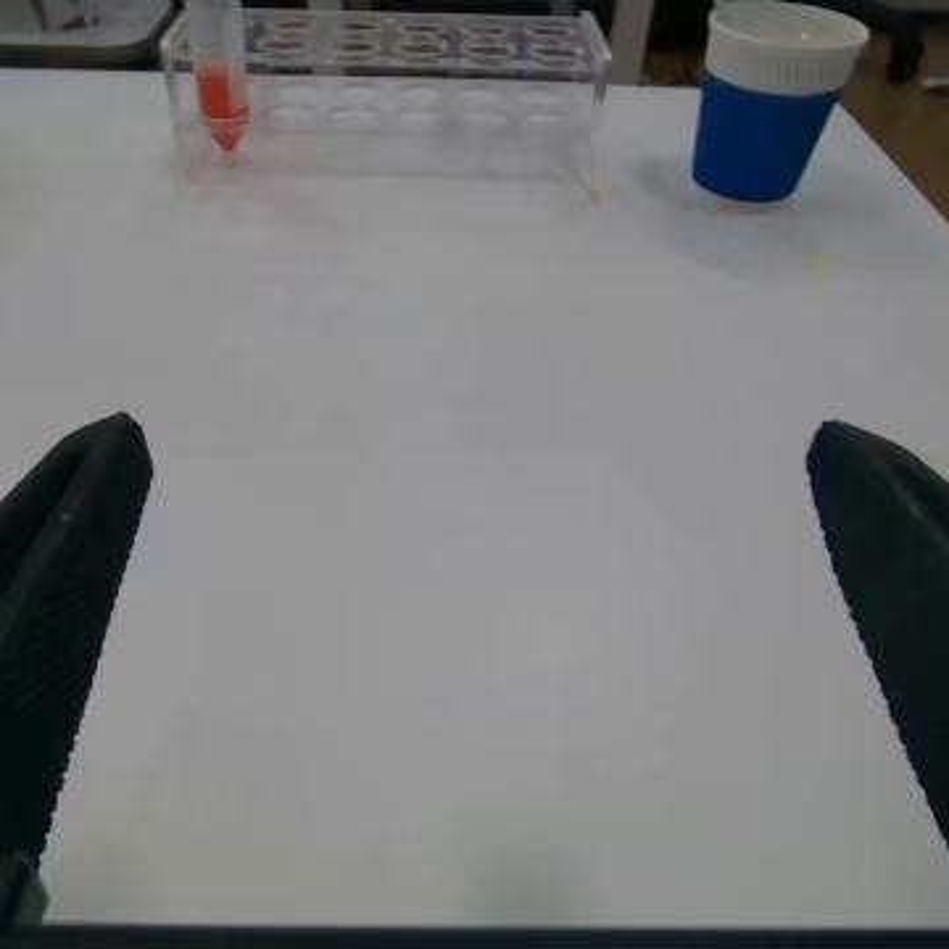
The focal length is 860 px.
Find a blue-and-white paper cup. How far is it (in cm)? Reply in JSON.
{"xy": [781, 54], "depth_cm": 41.4}
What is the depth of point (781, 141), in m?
0.447
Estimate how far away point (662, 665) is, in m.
0.268
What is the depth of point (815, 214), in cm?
48.2
